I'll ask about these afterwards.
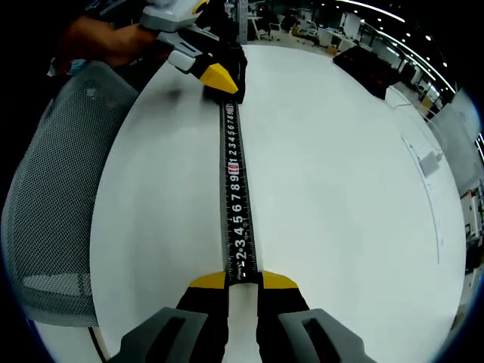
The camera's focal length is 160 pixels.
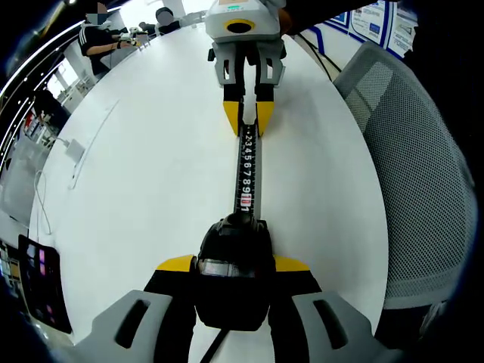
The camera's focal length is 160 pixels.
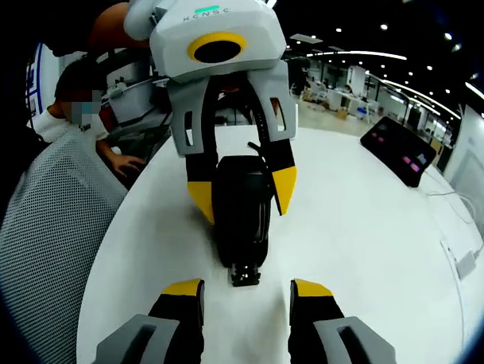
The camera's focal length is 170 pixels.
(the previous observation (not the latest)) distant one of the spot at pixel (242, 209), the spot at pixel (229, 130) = spot at pixel (229, 130)
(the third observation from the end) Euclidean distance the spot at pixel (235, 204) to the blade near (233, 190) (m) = 0.014
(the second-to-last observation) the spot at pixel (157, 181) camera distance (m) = 0.203
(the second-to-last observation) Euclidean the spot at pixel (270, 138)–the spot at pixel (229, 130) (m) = 0.062
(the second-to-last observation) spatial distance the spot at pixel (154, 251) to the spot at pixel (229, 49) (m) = 0.267
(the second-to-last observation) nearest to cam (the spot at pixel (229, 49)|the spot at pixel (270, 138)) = spot at pixel (229, 49)
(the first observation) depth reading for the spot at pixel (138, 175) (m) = 0.162
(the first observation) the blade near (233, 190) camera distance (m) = 0.140
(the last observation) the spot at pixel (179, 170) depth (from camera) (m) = 0.296
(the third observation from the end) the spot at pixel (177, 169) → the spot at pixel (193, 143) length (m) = 0.038
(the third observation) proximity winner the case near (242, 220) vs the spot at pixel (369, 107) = case near (242, 220)
